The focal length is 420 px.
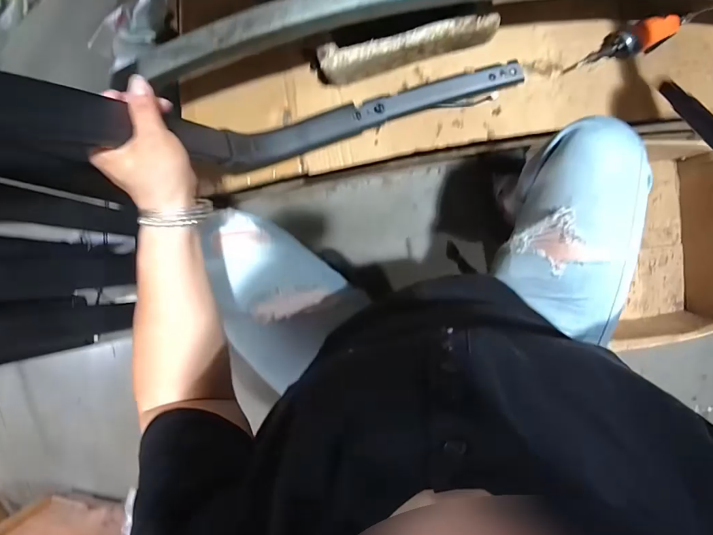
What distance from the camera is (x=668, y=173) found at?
699mm

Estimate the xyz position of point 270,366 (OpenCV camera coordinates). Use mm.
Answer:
(-101, 115, 476)

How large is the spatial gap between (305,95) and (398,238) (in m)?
0.352

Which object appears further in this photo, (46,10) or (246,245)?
(46,10)

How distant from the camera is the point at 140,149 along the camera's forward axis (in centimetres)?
27.0

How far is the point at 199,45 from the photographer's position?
0.423m

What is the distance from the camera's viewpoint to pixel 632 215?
34.2cm

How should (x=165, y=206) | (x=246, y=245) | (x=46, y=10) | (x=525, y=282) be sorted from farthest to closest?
1. (x=46, y=10)
2. (x=246, y=245)
3. (x=525, y=282)
4. (x=165, y=206)

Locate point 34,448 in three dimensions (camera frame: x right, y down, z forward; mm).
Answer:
(-1143, 638, 1055)

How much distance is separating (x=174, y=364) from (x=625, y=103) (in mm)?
658

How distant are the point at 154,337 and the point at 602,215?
41.0 cm

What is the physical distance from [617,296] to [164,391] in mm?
439

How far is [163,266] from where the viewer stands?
307 mm

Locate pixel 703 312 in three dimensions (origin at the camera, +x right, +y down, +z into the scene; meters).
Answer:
(0.719, 0.097, 0.651)

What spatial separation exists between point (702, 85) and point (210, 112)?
0.802 meters

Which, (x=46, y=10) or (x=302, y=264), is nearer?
(x=302, y=264)

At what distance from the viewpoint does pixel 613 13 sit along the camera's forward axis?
457mm

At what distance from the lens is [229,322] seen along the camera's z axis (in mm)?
483

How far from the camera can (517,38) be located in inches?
20.07

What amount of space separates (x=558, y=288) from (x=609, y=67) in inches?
14.84

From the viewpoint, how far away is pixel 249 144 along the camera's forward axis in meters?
0.521

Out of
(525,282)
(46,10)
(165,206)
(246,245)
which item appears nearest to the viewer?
(165,206)
